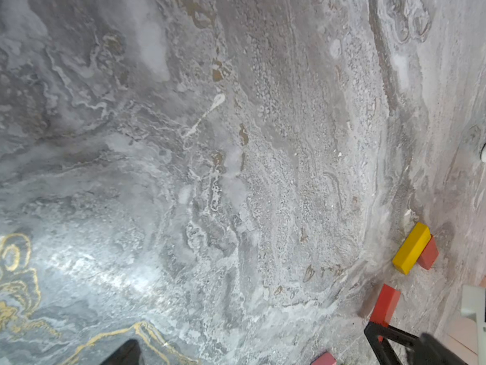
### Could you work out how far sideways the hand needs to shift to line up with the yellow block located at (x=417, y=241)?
right: 169 mm

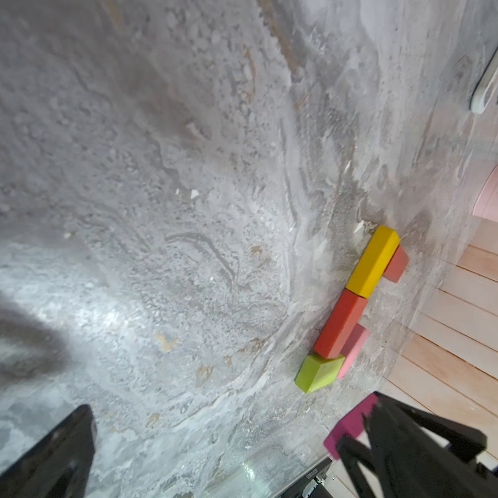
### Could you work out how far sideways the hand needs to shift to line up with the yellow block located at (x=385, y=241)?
right: 129 mm

